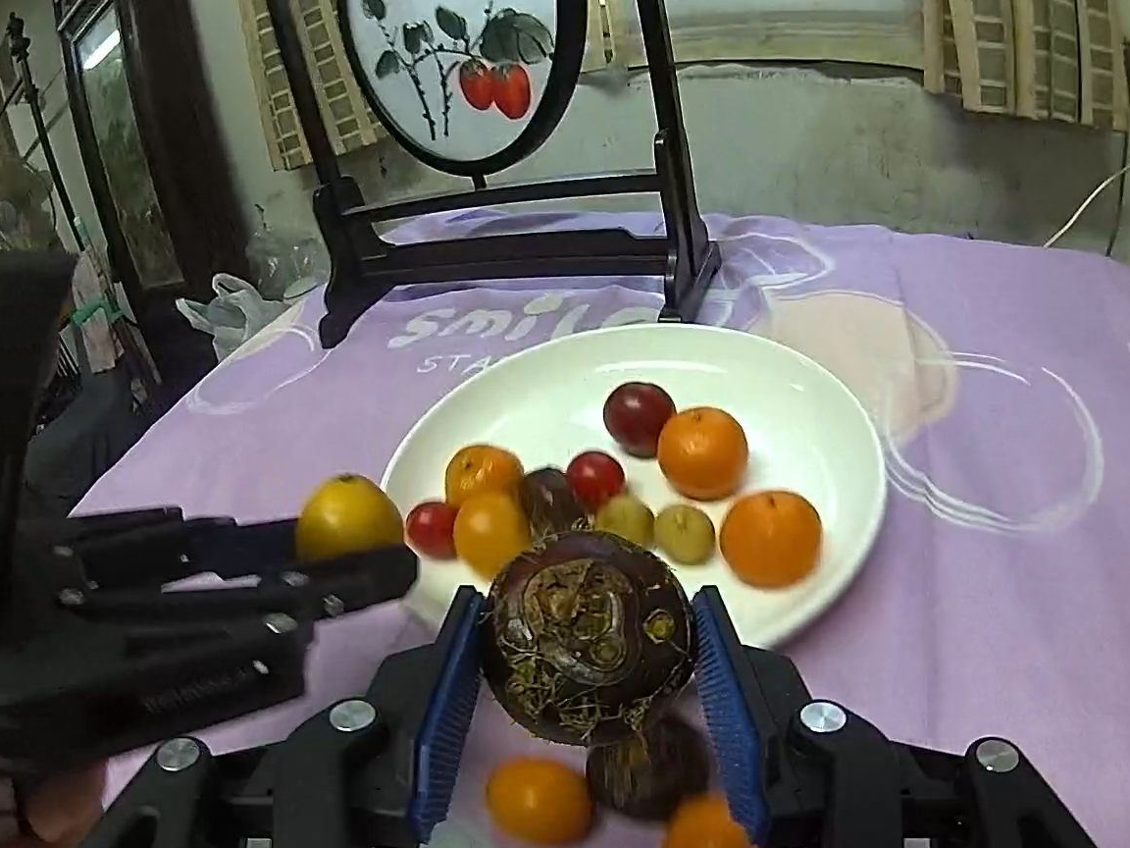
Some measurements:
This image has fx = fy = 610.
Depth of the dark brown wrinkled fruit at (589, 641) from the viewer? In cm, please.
The camera is 10.0 centimetres from the dark brown wrinkled fruit at (589, 641).

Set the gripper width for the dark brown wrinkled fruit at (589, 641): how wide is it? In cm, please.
Somewhere near 3.8 centimetres.

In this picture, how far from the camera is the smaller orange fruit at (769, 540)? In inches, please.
9.3 inches.

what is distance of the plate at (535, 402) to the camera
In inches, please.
Maybe 14.9 inches.

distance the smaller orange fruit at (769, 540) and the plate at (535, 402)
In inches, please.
Around 7.5 inches.

